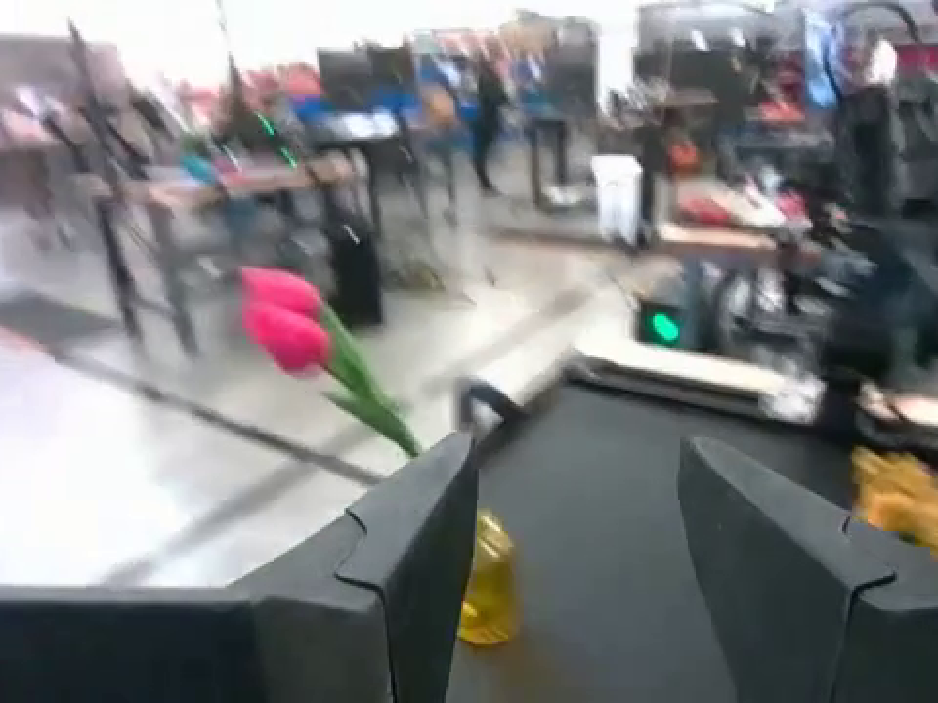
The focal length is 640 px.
Is the gripper currently to the right of the red tulip near [286, 332], so that it must move left?
A: No B: Yes
Answer: B
How far must the jaws travel forward to reach the level of the red tulip near [286, 332]?
A: 16.4 cm B: 24.7 cm C: 37.1 cm
Answer: B
